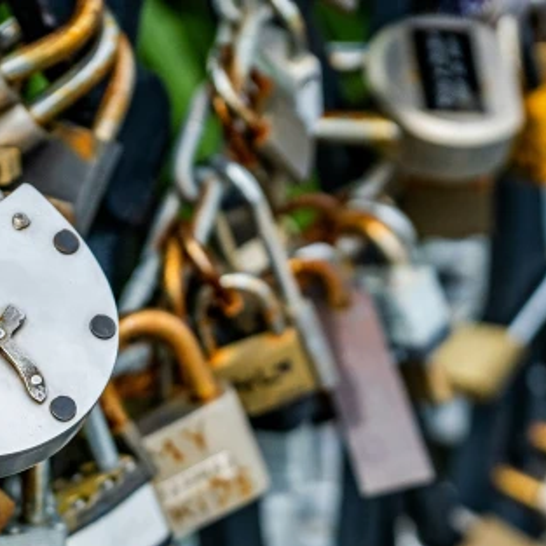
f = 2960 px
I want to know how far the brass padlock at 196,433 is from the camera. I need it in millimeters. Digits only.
884
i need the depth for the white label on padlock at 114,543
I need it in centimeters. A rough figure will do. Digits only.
84
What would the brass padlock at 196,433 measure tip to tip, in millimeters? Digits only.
65
